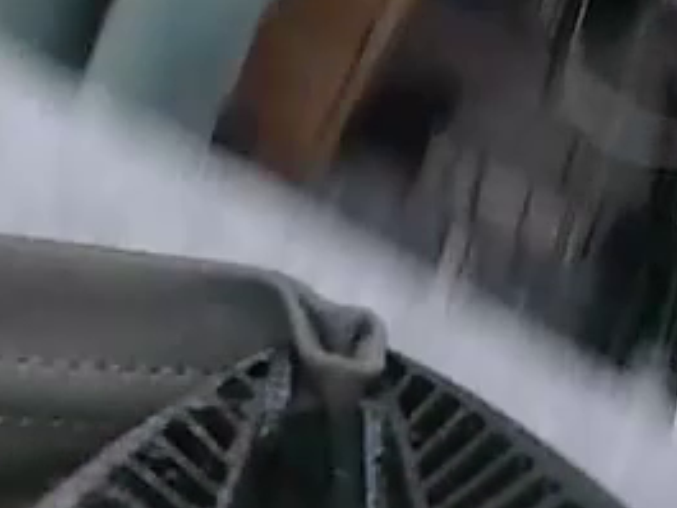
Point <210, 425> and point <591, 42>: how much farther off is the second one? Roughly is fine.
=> about 5 ft
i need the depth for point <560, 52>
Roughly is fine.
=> about 5 ft
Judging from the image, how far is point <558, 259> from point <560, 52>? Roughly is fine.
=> about 1 ft
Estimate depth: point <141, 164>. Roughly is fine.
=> about 1 ft
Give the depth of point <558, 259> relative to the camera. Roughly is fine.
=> about 4 ft
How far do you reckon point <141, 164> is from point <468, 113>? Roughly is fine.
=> about 4 ft
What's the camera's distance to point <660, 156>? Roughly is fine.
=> about 5 ft
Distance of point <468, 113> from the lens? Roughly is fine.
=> about 5 ft
